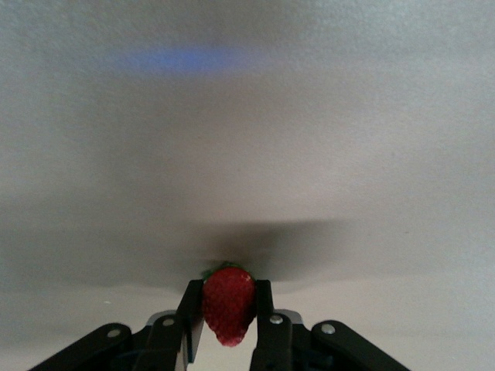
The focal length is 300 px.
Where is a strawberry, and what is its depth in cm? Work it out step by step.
Position in the image: (229, 290)
Opposite edges: (228, 266), (228, 345)
Size in the image = 345 − 266 = 79 px
Physical size ≈ 3.5 cm
Distance from the camera = focal length × physical size / size in the image = 300 × 3.5 / 79 = 13.3 cm
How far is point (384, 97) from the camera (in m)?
0.11
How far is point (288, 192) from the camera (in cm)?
13.0
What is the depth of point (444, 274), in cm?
16.2
